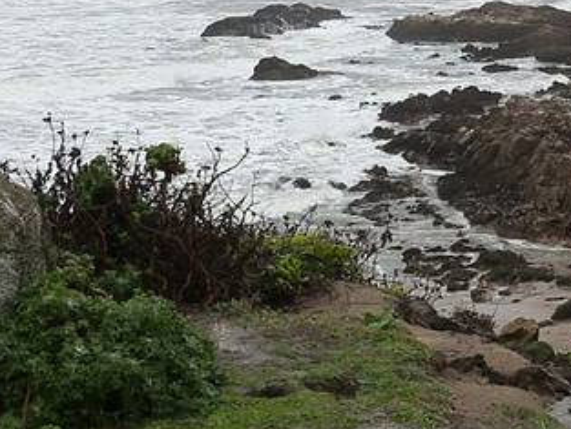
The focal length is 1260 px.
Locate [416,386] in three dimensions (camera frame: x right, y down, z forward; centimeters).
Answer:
(72, 94, 692)

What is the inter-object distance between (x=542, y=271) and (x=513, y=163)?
5.18m

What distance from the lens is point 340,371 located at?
283 inches

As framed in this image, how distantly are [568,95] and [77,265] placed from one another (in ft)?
77.5

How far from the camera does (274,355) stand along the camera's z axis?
7.58 meters

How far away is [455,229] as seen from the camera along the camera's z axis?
22.3 meters

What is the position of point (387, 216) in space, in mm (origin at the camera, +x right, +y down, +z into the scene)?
(1841, 33, 22670)

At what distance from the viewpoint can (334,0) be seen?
55.4 m

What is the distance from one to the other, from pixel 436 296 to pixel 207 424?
11276mm

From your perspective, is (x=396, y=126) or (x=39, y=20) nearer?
(x=396, y=126)

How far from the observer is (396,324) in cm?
819

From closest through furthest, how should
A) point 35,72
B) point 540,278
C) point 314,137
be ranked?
point 540,278, point 314,137, point 35,72

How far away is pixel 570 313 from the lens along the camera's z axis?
16.9 meters

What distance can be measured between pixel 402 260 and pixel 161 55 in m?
19.8

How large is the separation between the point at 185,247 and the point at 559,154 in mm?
16205

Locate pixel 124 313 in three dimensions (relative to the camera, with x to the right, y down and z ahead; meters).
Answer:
(-0.86, 0.53, 6.82)

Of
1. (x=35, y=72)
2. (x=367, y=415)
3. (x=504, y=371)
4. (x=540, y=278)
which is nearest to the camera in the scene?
(x=367, y=415)

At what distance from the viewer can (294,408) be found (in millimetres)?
6571

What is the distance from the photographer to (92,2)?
5410 cm

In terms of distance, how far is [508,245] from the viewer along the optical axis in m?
21.5

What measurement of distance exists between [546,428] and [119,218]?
347 cm

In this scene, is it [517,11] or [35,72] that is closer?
[35,72]

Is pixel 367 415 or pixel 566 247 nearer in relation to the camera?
pixel 367 415
